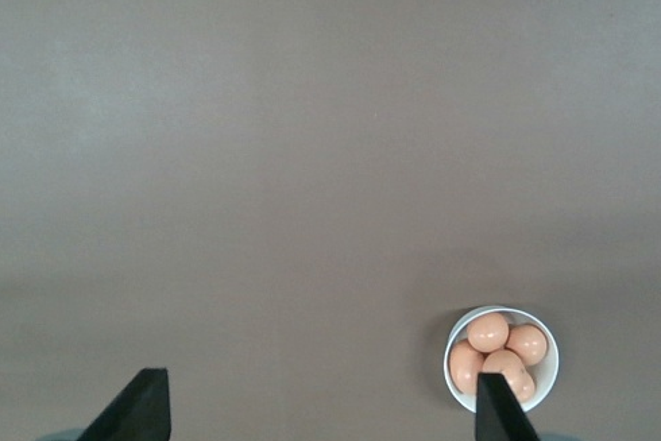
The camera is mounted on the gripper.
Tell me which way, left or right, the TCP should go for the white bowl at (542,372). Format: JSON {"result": "right"}
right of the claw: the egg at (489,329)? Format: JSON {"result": true}
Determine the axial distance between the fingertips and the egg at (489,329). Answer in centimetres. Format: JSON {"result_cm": 34}
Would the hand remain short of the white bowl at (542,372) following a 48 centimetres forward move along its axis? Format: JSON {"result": false}
